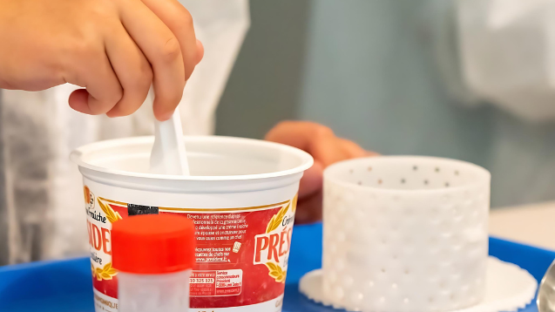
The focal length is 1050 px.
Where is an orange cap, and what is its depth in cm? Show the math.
Position in the image: (153, 244)
Edge pixels: (111, 246), (194, 242)
Apparent size = sqrt((194 - 111)^2 + (246 - 242)^2) = 83 px
Real size: about 3.4 cm
Depth = focal length * real size / apparent size = 1050 * 3.4 / 83 = 43.0 cm
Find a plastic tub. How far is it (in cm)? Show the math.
Position in the image: (220, 216)
Edge pixels: (72, 157), (287, 267)
Apparent size = sqrt((287 - 72)^2 + (267 - 157)^2) = 242 px
Real size: about 12.1 cm
Depth = focal length * real size / apparent size = 1050 * 12.1 / 242 = 52.5 cm
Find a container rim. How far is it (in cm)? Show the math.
Position in the image: (193, 139)
Edge pixels: (70, 156), (312, 159)
Apparent size = sqrt((312 - 70)^2 + (159 - 156)^2) = 242 px
Real size: about 13.1 cm
Depth = focal length * real size / apparent size = 1050 * 13.1 / 242 = 56.8 cm
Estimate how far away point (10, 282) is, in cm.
61.1
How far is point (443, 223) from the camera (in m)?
0.571
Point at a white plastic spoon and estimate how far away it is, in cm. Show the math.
Position in the image: (169, 148)
Edge pixels: (169, 173), (176, 107)
Apparent size = sqrt((176 - 169)^2 + (173 - 107)^2) = 66 px
Real size: about 3.5 cm
Depth = focal length * real size / apparent size = 1050 * 3.5 / 66 = 55.7 cm
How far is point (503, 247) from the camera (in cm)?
70.0
